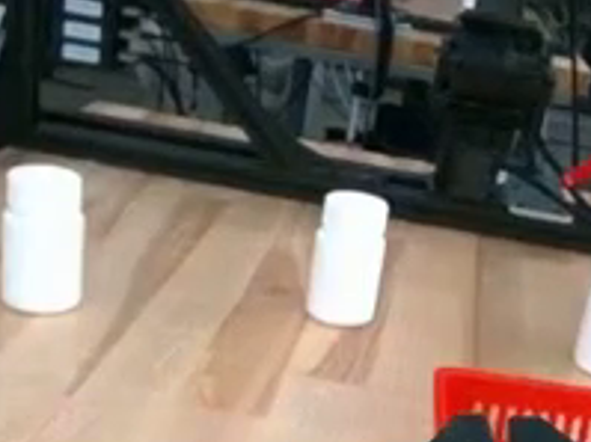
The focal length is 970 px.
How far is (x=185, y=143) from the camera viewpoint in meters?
0.807

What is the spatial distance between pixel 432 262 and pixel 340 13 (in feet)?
3.905

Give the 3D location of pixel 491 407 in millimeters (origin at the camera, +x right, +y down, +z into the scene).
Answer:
(81, 77, 390)

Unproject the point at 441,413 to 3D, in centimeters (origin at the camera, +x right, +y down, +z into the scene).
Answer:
(5.6, 7.4, 36.6)

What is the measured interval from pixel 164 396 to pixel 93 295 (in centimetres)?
11.5

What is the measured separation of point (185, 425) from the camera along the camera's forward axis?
17.22 inches

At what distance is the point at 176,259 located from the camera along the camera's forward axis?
0.619m

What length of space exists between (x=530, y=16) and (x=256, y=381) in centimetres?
35.5

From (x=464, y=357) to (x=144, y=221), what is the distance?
0.251 meters

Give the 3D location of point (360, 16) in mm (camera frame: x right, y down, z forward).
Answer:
(123, -367, 1781)

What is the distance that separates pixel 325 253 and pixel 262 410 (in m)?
0.125

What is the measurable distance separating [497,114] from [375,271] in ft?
0.743

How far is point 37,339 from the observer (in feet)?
1.636

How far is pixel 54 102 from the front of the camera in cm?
82.7

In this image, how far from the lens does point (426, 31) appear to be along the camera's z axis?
5.369 ft

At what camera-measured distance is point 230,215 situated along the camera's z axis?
710 mm

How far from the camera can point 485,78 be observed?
706mm

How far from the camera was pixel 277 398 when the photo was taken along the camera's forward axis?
0.470m
